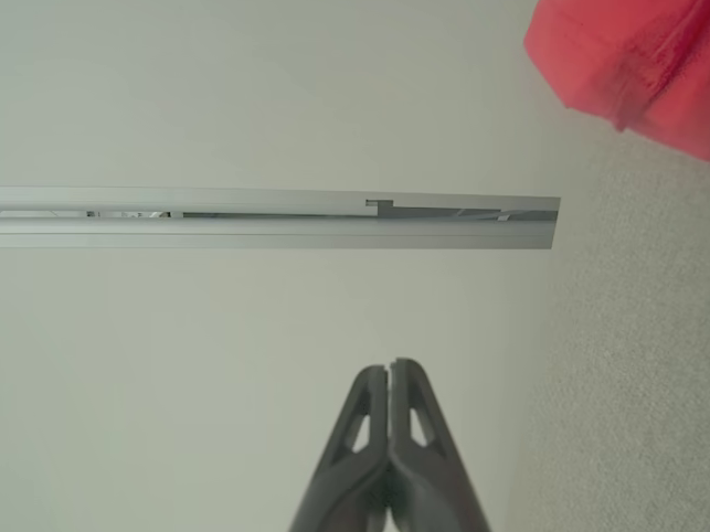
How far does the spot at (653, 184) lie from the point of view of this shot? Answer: 24.4 centimeters.
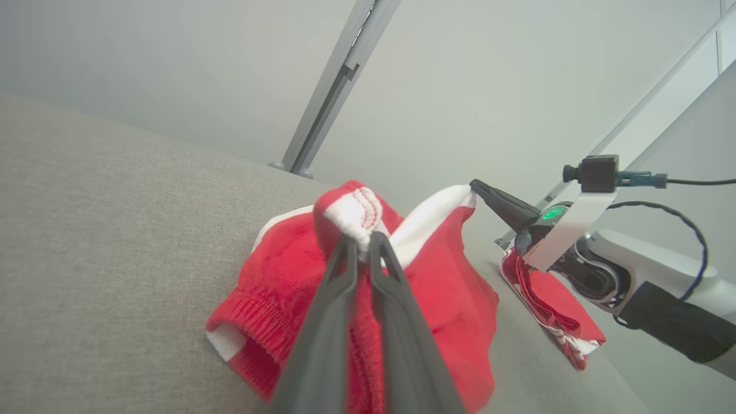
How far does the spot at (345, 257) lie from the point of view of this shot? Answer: 9.4 centimeters.
